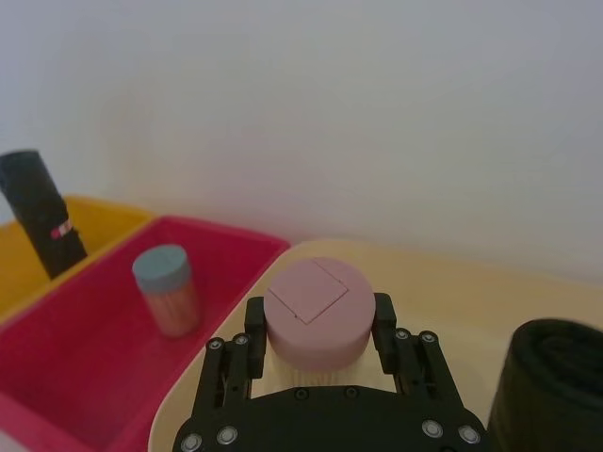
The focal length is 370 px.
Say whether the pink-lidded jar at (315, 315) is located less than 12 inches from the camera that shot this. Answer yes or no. Yes
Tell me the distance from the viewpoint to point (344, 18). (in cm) About 32.1 centimetres
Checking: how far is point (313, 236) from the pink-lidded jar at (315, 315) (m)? About 0.301 metres
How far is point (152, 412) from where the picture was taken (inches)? About 9.1 inches
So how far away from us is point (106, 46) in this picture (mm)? About 438 millimetres
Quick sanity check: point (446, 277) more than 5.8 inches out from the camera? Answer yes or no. Yes
